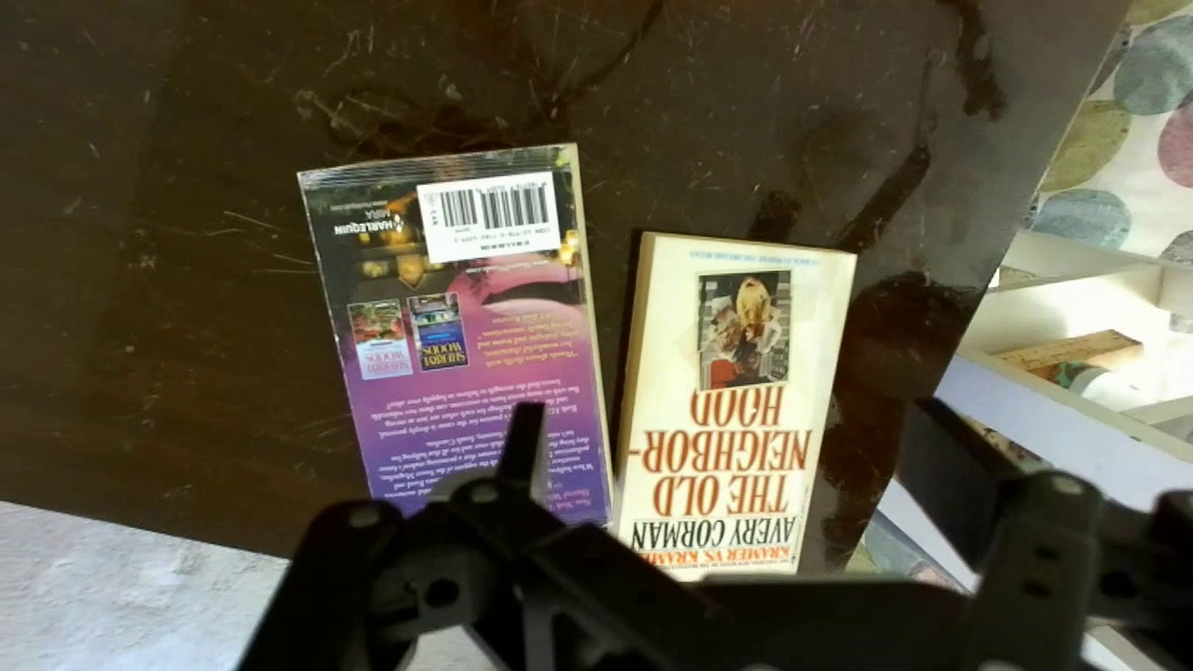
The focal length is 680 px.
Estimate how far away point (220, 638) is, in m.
1.072
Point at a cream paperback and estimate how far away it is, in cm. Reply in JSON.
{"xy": [718, 400], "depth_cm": 33.1}
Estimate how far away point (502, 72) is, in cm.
28.8
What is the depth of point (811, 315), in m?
0.332
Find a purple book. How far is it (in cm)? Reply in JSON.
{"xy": [465, 374], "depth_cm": 29.4}
